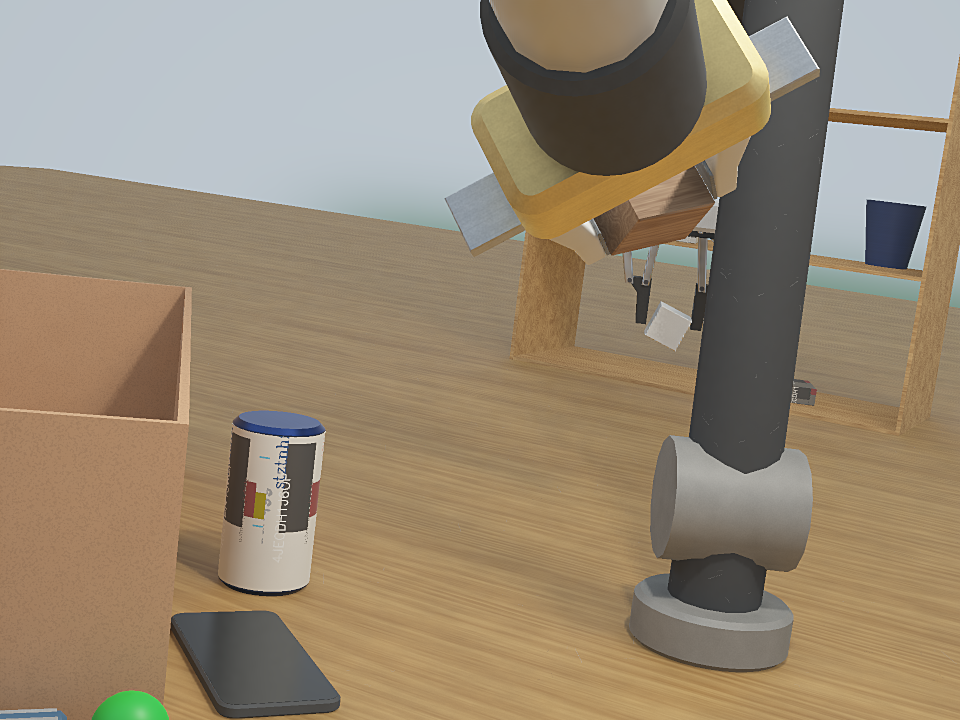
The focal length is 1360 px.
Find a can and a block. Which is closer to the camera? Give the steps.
Can: pixel (271, 502), depth ~ 94.8 cm
Block: pixel (657, 214), depth ~ 49.9 cm
Comparison: 49.9 < 94.8
Closer: block
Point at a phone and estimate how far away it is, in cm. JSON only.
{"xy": [252, 665], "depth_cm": 81.5}
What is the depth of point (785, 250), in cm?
92.0
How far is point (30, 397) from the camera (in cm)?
126.4
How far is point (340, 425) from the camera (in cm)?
156.8
